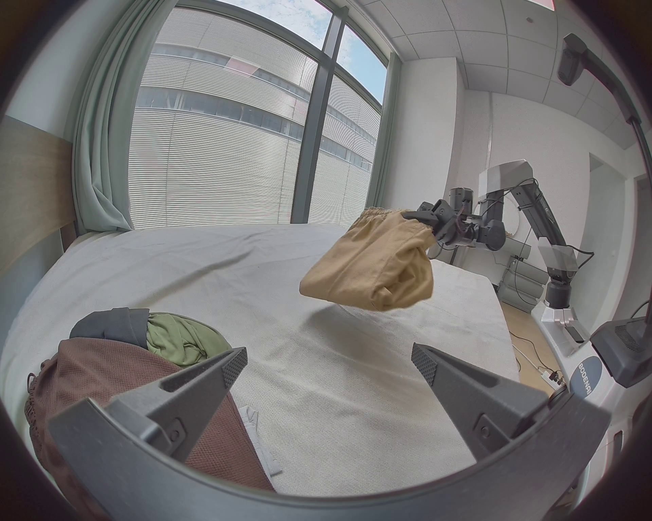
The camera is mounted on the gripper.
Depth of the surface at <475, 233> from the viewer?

31 cm

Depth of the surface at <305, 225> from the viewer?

145 cm

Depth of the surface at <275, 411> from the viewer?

17 cm

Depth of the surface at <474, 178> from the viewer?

186 cm

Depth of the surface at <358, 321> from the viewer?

37 cm

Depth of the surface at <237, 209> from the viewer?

115 cm

